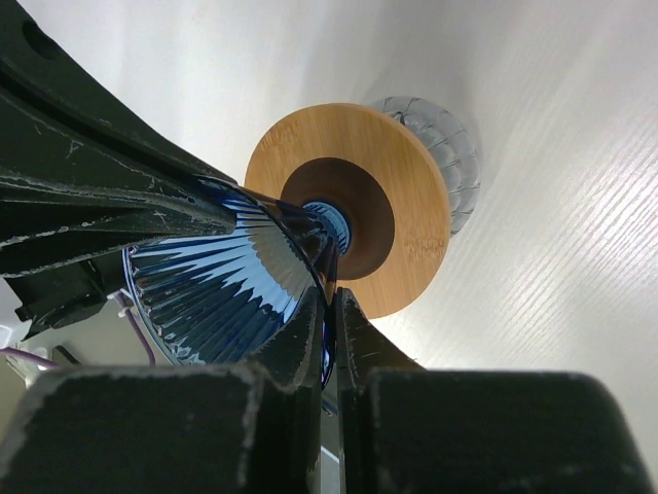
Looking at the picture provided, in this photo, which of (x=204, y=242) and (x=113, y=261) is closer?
(x=204, y=242)

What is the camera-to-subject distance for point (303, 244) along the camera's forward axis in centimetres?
15.0

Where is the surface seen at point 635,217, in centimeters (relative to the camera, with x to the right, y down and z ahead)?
(17.9, -1.9, 23.5)

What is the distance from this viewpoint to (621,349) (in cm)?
26.3

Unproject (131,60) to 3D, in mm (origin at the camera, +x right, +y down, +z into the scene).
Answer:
(-199, -186, 391)

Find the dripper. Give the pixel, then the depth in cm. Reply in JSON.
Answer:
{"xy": [227, 289], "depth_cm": 19.1}

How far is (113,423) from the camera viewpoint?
31 mm

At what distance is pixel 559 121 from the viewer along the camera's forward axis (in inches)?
9.38

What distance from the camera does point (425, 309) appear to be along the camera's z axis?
326mm

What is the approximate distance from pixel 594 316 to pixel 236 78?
32.6 cm

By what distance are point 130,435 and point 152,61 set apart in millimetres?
426

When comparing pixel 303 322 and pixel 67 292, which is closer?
pixel 303 322

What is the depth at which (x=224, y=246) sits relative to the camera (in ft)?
0.61

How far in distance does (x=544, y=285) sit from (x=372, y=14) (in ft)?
0.71

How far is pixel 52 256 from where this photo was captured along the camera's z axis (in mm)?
136

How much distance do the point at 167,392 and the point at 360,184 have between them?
0.18 meters

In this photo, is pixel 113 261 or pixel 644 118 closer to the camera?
pixel 644 118

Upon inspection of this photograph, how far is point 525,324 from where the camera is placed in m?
0.29
